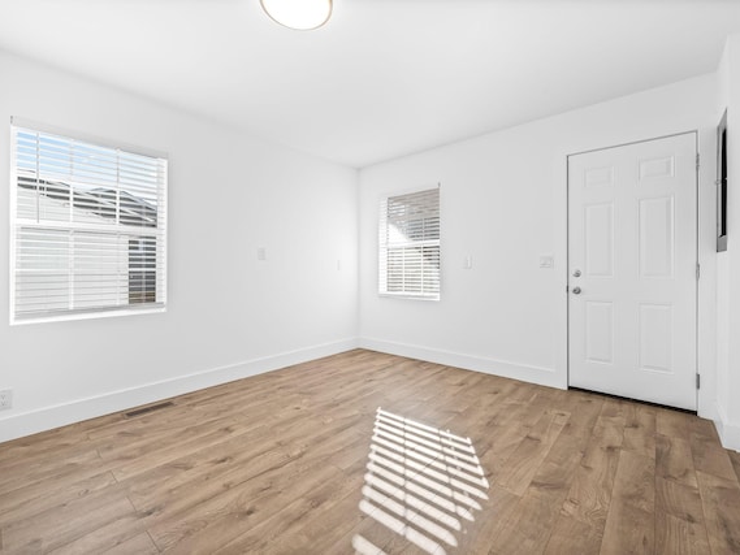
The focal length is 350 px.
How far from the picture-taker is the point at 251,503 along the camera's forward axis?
5.60 ft

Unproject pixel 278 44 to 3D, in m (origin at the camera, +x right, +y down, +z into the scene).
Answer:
(-0.59, -1.52, 2.31)

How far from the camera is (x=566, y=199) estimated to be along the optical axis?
10.7 feet

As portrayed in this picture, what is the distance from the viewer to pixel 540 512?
1628 millimetres

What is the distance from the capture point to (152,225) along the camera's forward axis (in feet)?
10.1

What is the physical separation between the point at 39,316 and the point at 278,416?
1.84m

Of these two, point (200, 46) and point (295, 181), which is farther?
point (295, 181)

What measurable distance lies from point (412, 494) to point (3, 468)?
232 cm

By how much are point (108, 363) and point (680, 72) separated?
16.1 ft

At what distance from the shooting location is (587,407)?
2850 mm

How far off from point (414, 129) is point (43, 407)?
3.88 metres

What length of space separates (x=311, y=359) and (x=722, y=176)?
13.5 ft

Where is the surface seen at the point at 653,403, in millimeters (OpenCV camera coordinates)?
(2327, 1034, 2866)

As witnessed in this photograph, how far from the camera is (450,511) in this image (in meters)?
1.65

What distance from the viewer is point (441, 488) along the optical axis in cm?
184

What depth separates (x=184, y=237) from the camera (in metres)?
3.26

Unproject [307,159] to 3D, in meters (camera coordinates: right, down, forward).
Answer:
(-0.77, -1.47, 4.39)

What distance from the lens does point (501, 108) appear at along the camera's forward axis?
320 cm

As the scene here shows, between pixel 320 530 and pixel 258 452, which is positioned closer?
pixel 320 530

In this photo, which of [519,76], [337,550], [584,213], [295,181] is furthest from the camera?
[295,181]

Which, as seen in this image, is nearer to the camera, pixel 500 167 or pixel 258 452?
pixel 258 452

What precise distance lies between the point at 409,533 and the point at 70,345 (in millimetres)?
2701

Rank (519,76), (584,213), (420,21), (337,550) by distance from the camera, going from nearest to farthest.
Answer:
(337,550)
(420,21)
(519,76)
(584,213)
